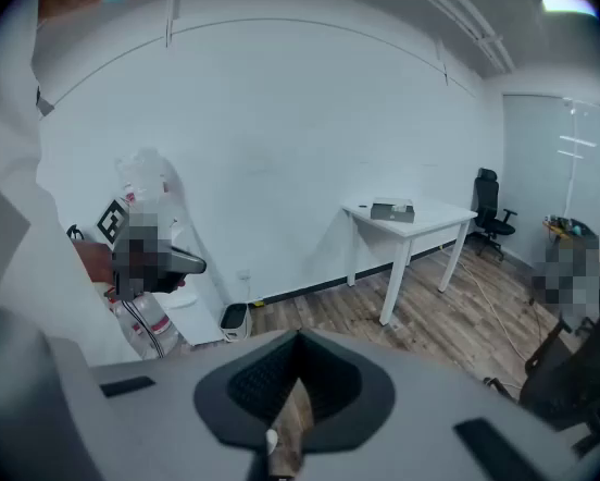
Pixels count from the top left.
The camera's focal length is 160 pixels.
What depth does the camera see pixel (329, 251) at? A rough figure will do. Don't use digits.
One thousand three hundred one millimetres.
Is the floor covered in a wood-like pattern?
Yes, it is.
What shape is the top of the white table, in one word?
Rectangular
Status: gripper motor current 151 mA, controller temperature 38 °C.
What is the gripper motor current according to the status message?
The gripper motor current is 151 mA.
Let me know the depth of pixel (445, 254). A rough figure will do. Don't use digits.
One thousand six hundred eighty millimetres.
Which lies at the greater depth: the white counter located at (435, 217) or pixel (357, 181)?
Pixel (357, 181).
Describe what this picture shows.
A wide-angle view from a gripper shows a room with white walls, a white table with a box on it, black office chairs, a wood-look floor, and another dark device held up at the left.
